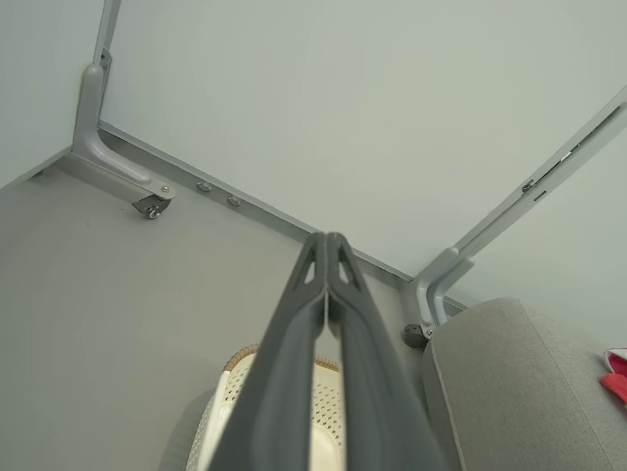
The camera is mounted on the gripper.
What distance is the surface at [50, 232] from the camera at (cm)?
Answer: 55.2 centimetres
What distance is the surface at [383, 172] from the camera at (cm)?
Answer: 75.6 centimetres
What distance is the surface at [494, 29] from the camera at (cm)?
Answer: 57.2 centimetres
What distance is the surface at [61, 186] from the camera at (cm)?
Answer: 62.3 centimetres
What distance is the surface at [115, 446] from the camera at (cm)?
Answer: 40.6 centimetres
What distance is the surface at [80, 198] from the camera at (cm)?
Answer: 62.9 centimetres
